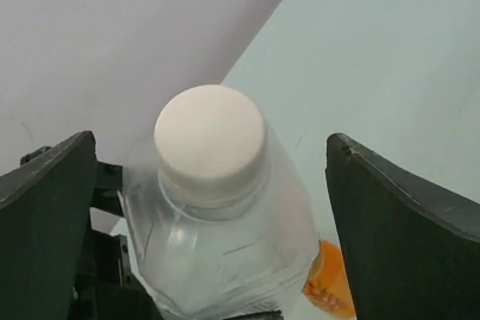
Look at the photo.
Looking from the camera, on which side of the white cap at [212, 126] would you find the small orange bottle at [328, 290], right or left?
right

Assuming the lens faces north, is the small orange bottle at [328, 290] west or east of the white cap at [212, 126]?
east

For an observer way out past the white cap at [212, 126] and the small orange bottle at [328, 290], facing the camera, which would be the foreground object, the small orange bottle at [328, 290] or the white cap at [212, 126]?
the small orange bottle

